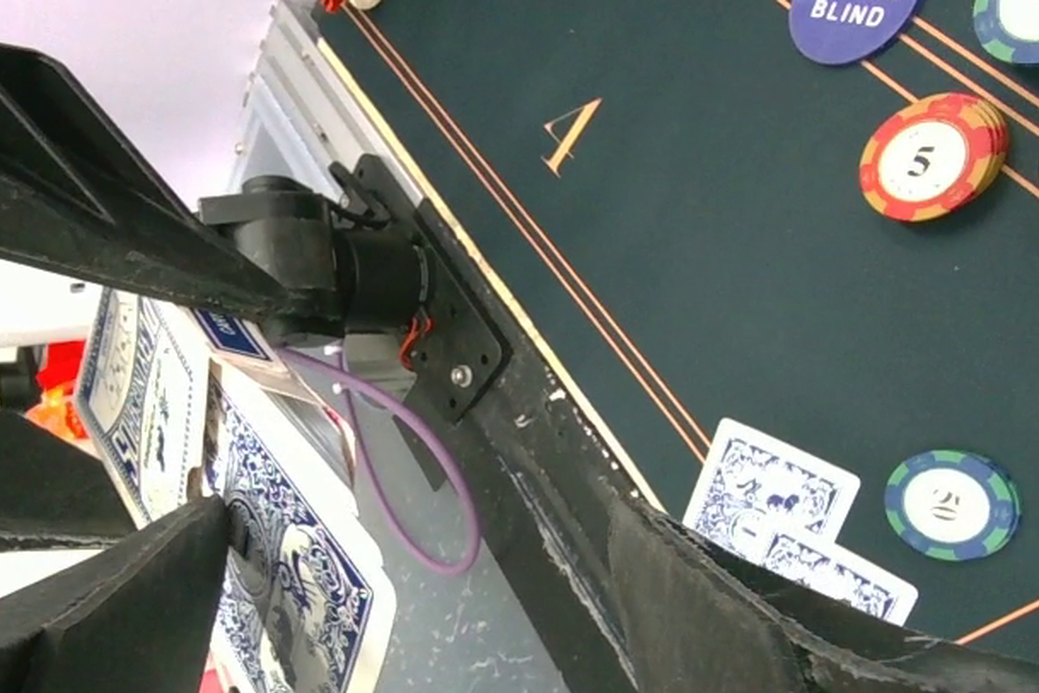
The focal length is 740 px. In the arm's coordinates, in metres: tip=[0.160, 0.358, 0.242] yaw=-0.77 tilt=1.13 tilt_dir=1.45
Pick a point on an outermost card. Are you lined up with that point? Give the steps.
Outermost card: pixel (294, 598)
Going straight down, the gripper lands at: (415, 550)
Offset right in the image ≈ 0.005 m (measured in the arm's xy plane; from this camera angle, the point appears left of the landing spot)
Offset up in the image ≈ -0.004 m
Image right, in the arm's axes = (cos(yaw), sin(yaw)) = (cos(-0.77), sin(-0.77)) = (0.718, -0.696)
Image up, in the arm's axes = (-sin(yaw), cos(yaw)) = (0.696, 0.718)
Move = offset right · image right + offset up · image up = 0.005 · (0.718, -0.696) + (-0.004) · (0.696, 0.718) = (0.001, -0.006) m
Goal = tip + move = (0.160, 0.358) + (0.001, -0.006) = (0.161, 0.352) m
Distance to move = √(0.001² + (-0.006)²) = 0.006 m
Lined up (within 0.02 m)? 0.006 < 0.02, so yes
